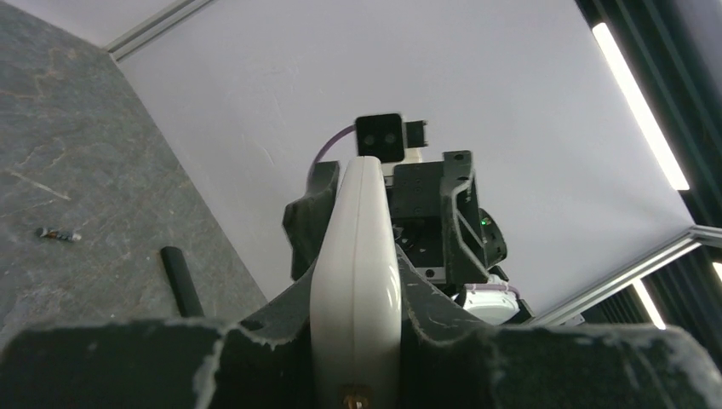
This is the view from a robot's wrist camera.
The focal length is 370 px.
(1) Identify whichever of point (318, 31) and point (242, 318) lies farther from the camera.
Solution: point (318, 31)
(2) Would you say point (635, 152) sits under 60 cm away from the camera? True or false?
Solution: False.
(3) Find the real distance, not the image one, between point (436, 105) and point (242, 318). In centimetres, please. Digits only.
Solution: 79.9
(4) Estimate how far from the lens point (655, 282) is. In centimetres, please. Digits only.
Solution: 264.3
